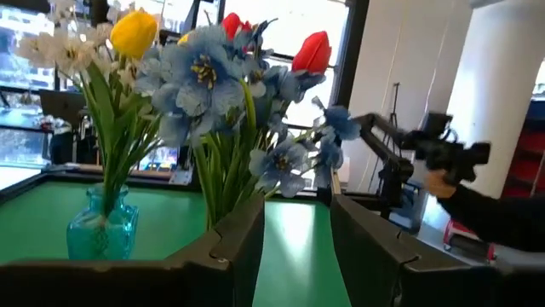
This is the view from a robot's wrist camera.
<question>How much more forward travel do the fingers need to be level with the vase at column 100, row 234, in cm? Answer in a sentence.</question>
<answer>Measured along the approach axis, the fingertips are short of the vase at column 100, row 234 by 17.0cm.</answer>
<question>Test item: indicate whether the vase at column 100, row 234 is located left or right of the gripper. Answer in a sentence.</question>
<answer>To reach the vase at column 100, row 234, the hand has to go left.</answer>
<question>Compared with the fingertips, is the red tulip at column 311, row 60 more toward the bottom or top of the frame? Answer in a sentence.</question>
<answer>The red tulip at column 311, row 60 is nearer the top of the frame than the fingertips.</answer>
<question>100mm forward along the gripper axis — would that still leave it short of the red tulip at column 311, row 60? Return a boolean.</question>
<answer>true</answer>
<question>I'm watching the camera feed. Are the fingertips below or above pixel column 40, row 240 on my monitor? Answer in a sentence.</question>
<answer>The fingertips appear above pixel column 40, row 240 in the camera image.</answer>
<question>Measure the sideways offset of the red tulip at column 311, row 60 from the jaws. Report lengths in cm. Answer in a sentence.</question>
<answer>With respect to the gripper tips, the lateral displacement of the red tulip at column 311, row 60 is 2.0cm right.</answer>
